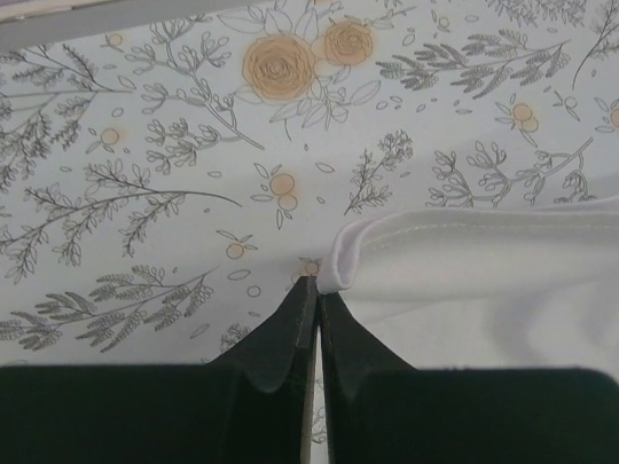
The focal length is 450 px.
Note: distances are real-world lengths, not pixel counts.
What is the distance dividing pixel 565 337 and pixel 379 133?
143mm

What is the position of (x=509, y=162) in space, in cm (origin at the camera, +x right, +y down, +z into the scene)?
(10.9, -3.8, 24.2)

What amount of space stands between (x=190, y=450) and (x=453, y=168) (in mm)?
232

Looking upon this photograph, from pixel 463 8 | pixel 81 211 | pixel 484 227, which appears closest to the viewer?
pixel 484 227

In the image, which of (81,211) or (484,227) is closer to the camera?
(484,227)

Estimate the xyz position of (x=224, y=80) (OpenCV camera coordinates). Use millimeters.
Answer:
(-46, -82, 244)

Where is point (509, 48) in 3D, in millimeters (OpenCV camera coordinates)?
(114, -104, 251)

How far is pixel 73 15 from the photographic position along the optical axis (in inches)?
9.89

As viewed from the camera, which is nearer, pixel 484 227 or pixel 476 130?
pixel 484 227

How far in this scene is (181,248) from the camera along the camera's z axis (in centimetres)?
23.1

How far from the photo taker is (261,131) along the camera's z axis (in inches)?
9.46

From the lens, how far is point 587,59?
0.824 feet

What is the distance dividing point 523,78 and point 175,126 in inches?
7.61

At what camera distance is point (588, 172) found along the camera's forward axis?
242 mm

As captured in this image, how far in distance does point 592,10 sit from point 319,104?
171 millimetres

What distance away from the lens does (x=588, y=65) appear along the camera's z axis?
25.1 cm

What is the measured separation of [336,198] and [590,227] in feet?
0.418

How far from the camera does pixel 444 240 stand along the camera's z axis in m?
0.208

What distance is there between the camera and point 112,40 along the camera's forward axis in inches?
9.65

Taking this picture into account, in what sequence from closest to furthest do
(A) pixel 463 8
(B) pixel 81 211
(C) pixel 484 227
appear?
(C) pixel 484 227, (B) pixel 81 211, (A) pixel 463 8

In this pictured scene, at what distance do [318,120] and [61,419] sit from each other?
22.4 cm

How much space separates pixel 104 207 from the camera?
23.2 cm
